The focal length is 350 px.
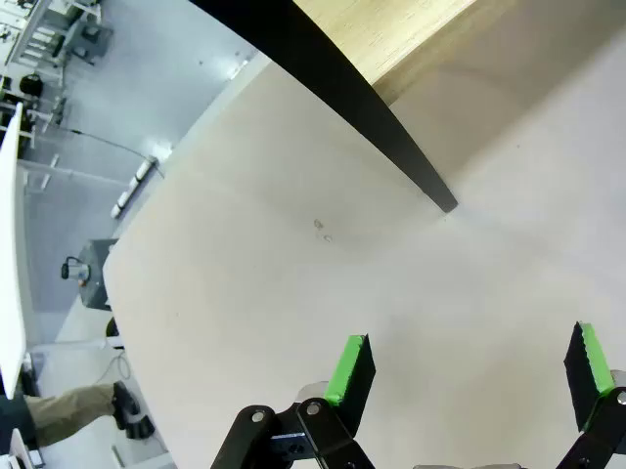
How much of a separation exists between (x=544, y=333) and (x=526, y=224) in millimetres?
77

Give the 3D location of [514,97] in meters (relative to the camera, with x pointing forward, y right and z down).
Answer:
(0.224, 0.148, -0.119)

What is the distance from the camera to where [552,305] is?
206 millimetres

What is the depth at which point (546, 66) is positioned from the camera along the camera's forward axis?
21.7 centimetres

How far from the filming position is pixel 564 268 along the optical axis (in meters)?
0.206

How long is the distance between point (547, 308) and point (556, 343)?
0.087 feet

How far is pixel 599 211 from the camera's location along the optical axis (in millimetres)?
201

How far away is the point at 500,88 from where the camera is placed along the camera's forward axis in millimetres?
227

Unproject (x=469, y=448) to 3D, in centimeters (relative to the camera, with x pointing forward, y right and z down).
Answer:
(21.0, 10.7, 14.0)

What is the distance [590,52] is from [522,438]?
0.320 meters

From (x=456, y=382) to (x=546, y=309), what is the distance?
0.266 feet

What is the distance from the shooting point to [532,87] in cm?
22.0

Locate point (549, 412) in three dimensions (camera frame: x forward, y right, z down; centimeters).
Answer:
(19.8, 16.4, 11.5)

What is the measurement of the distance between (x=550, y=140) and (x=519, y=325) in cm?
13.8

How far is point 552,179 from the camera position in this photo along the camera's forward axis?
213mm

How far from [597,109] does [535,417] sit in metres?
0.241

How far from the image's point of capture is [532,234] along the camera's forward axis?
0.215 meters

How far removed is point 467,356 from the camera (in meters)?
0.219
